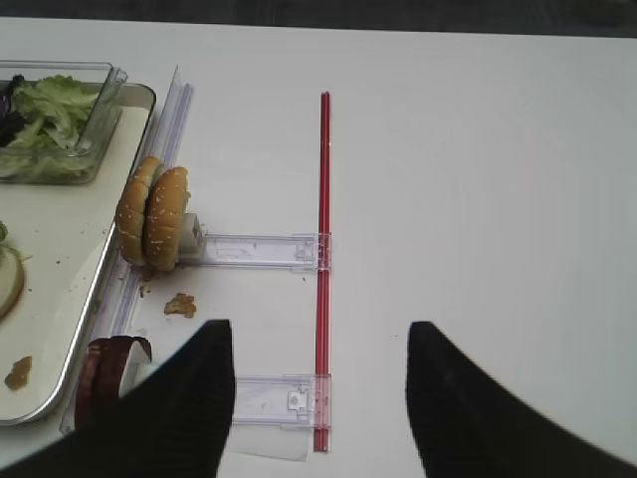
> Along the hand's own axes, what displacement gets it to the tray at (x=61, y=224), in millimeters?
238mm left, 100mm down and 318mm forward.
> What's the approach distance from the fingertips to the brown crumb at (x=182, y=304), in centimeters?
Around 25.2cm.
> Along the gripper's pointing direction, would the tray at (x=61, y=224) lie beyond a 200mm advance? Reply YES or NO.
YES.
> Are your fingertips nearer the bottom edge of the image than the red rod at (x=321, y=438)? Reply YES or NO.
NO.
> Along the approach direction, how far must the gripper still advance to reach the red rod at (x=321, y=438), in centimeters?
Around 16.4cm.
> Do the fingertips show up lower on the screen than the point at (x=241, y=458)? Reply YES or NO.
NO.
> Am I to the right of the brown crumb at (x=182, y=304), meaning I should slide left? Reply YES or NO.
YES.
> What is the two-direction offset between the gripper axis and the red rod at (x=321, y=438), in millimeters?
2mm right and 203mm down.
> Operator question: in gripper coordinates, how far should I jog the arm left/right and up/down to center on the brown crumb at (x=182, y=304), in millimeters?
115mm left and 146mm down.
